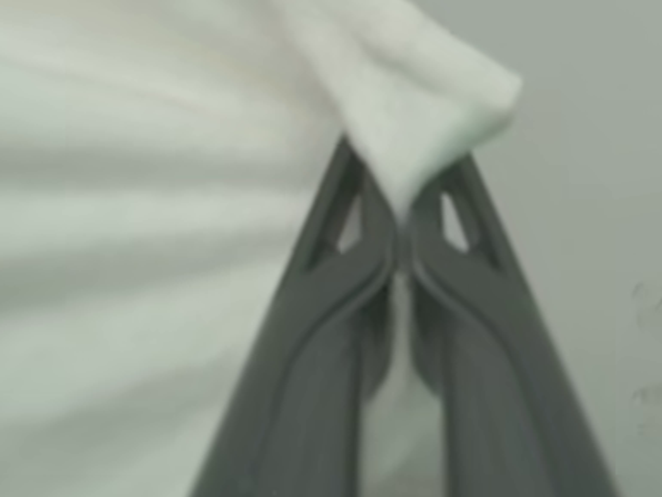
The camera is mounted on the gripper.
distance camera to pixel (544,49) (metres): 0.55
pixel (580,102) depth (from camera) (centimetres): 57
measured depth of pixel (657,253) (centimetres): 63
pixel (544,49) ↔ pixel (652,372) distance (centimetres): 30
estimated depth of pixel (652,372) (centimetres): 69
